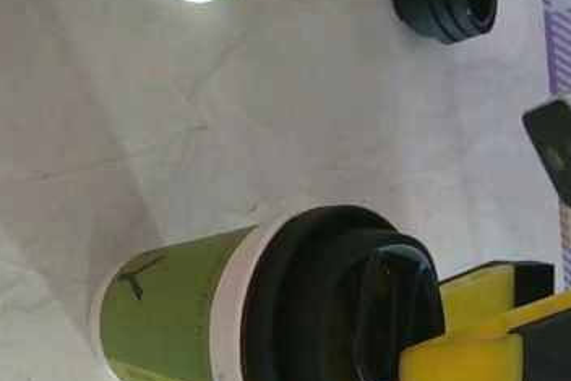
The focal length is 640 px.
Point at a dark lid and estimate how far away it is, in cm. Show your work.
Pixel: (344, 292)
Edge pixels: (246, 314), (403, 350)
Apparent size = sqrt((403 - 246)**2 + (350 - 314)**2) = 161 px
Physical size ~ 5.2 cm
Distance from the camera = focal length * physical size / apparent size = 640 * 5.2 / 161 = 20.7 cm
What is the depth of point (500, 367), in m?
0.175
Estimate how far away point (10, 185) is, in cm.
26.2
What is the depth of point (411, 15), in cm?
45.4
